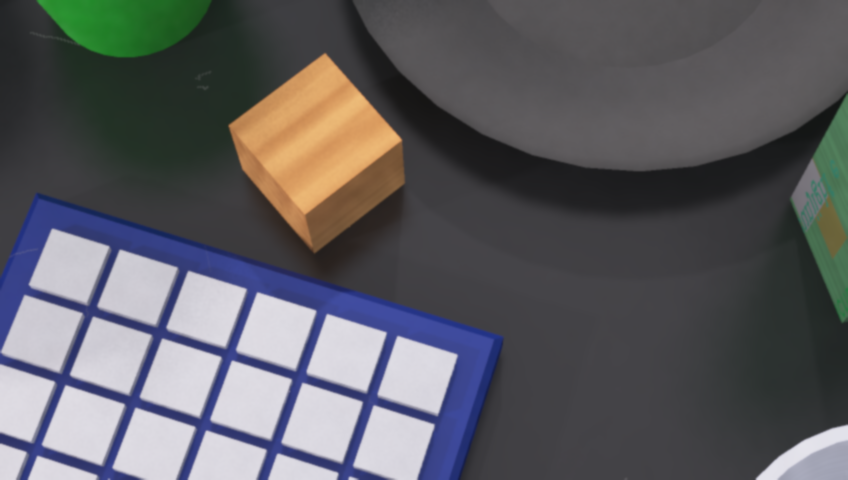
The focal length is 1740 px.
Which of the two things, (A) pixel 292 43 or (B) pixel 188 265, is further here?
(A) pixel 292 43

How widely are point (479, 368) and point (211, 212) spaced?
0.287ft

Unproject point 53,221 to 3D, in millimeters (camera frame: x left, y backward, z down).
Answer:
(98, -458, -5)

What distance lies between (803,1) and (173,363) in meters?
0.198

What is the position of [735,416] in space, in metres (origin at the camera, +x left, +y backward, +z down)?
(-0.081, -0.453, 0.046)

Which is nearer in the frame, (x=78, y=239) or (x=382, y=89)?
(x=78, y=239)

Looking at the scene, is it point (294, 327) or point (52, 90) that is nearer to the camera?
point (294, 327)

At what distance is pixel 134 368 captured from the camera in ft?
1.450

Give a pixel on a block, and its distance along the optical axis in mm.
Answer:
(319, 152), 444 mm

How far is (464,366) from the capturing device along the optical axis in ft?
1.456

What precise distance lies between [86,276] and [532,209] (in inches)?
4.73

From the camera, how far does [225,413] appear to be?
438 millimetres

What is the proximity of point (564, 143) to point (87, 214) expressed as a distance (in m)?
0.127

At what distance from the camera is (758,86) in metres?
0.469

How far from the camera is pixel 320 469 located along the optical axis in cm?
43.3

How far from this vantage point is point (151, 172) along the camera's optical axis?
477 millimetres

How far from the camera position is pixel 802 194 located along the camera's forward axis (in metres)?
0.459

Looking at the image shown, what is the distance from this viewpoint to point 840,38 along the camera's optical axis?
0.470 m
